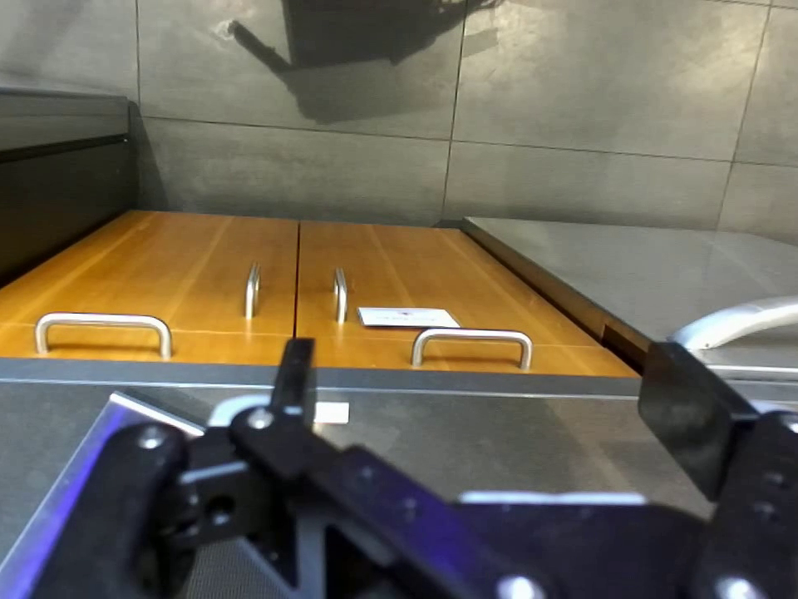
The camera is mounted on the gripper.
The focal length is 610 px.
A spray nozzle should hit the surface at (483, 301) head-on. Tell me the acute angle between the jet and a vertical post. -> Roughly 89°.
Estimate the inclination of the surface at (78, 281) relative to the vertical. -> Roughly 1°.
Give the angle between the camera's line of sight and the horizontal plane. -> Roughly 70°.
